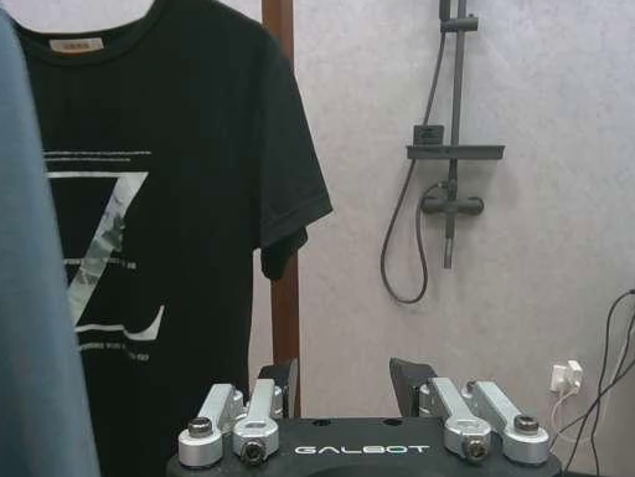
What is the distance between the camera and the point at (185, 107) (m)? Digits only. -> 0.48
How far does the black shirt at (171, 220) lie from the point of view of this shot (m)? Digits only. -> 0.49
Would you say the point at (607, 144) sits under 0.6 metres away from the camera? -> no
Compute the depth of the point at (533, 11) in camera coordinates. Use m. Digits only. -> 1.32
